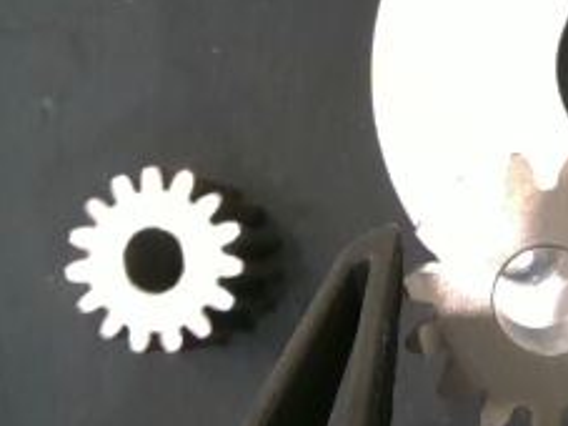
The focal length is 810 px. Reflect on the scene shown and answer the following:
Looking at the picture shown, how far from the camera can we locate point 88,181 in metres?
0.228

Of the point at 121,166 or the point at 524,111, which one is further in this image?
the point at 121,166

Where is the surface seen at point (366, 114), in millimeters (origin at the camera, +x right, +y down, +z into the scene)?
(21, -25, 206)

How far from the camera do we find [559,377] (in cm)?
10.7

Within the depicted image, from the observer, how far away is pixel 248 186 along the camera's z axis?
0.704ft

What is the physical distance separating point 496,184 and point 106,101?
141 mm

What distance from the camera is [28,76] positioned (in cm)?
23.6

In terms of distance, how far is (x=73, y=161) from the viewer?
230 mm

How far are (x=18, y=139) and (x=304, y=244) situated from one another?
0.269 ft

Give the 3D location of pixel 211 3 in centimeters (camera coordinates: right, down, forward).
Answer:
(-1.7, -5.3, 22.1)

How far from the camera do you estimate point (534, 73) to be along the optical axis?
7.32 inches

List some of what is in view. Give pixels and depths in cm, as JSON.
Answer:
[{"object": "white disc", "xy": [474, 6], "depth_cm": 19.2}]

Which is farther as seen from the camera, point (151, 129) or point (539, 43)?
point (151, 129)

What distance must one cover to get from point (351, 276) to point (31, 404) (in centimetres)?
14.8

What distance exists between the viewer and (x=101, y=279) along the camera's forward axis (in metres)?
0.198

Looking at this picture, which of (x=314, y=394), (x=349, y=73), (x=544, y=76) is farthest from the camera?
(x=349, y=73)

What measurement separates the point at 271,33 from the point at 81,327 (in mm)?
90

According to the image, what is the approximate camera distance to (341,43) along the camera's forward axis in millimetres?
210
